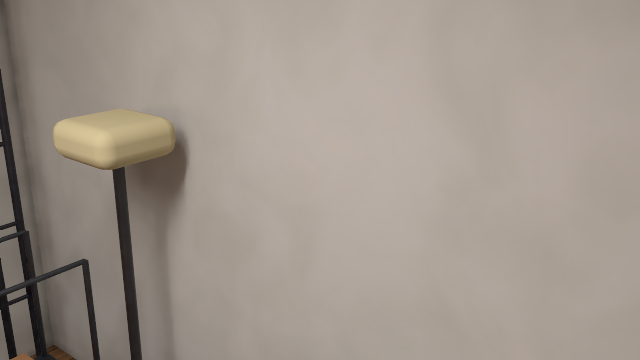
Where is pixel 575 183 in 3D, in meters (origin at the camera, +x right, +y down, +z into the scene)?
(0.555, 0.008, 1.321)

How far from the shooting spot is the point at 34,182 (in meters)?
2.81

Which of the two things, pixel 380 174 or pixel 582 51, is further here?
pixel 380 174

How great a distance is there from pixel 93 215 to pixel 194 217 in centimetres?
65.6

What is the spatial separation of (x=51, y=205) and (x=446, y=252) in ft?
6.43

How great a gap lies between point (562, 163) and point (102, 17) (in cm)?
166.1

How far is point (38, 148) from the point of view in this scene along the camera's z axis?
270.7cm

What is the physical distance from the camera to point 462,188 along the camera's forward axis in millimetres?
1489

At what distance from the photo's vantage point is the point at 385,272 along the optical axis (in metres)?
1.70

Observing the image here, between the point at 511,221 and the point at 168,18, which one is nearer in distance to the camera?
the point at 511,221

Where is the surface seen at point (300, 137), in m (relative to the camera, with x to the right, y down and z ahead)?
(-0.057, -0.123, 1.763)

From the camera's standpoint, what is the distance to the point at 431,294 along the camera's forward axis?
5.328 ft

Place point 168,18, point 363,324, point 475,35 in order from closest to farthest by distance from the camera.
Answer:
point 475,35
point 363,324
point 168,18

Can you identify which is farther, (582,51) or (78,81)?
(78,81)

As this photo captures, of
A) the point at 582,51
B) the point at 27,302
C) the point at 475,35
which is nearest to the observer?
the point at 582,51

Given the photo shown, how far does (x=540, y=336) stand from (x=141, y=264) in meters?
1.58

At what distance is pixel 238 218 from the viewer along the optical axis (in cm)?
201.6

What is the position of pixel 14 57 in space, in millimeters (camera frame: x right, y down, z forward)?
(-1323, -530, 2634)

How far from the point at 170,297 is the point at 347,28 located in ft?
4.39

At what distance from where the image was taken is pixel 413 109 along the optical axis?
1516 mm

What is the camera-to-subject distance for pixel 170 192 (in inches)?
86.78

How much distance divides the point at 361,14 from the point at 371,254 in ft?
2.14

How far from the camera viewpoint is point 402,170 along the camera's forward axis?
158.1 cm
